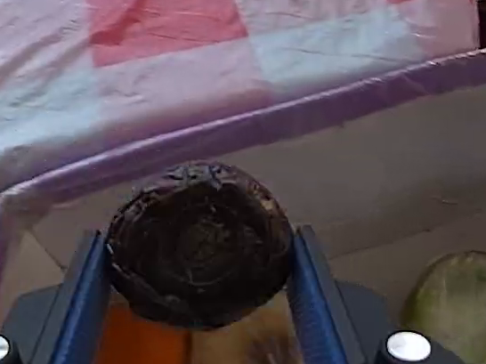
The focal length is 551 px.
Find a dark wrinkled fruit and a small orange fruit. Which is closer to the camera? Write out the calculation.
Dark wrinkled fruit: at (201, 248), depth: about 11.0 cm
Small orange fruit: at (141, 358), depth: about 20.0 cm
Depths: 11.0 < 20.0
Closer: dark wrinkled fruit
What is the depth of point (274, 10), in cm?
20.1
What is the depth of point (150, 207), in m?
0.112
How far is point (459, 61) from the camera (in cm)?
17.8
